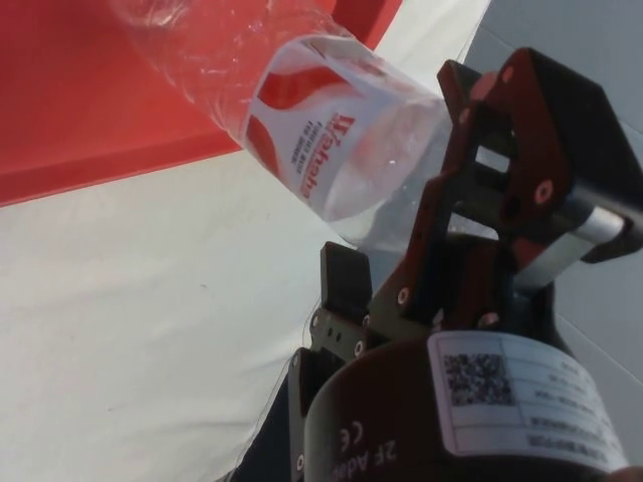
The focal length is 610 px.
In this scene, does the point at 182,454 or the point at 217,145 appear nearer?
the point at 217,145

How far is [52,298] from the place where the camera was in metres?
0.42

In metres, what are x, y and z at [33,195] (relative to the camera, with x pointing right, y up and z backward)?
(-0.154, 0.030, -0.328)

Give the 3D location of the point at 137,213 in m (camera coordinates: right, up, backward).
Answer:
(-0.128, 0.026, -0.422)

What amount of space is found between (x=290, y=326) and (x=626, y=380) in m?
0.85

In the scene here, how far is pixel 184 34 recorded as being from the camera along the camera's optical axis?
0.28 meters

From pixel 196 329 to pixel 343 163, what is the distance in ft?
1.39

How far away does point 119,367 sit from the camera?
55.6cm

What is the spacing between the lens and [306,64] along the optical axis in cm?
24.3

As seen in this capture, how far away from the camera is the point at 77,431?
0.58m

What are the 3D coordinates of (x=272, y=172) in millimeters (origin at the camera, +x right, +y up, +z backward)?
(-22, 35, -266)

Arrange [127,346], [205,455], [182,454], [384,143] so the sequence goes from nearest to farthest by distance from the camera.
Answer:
[384,143]
[127,346]
[182,454]
[205,455]

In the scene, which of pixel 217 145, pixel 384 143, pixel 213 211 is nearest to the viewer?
pixel 384 143

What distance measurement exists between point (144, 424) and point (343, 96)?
0.56 meters

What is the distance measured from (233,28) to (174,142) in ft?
0.47

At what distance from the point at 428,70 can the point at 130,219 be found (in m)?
0.34

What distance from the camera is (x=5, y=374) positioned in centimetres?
43.8

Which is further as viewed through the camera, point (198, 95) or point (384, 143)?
point (198, 95)

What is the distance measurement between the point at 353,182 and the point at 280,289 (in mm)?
485

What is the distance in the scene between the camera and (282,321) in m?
0.79

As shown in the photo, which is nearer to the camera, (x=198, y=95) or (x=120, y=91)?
(x=198, y=95)

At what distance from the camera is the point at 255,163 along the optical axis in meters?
0.49

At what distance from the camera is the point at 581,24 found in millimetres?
1110
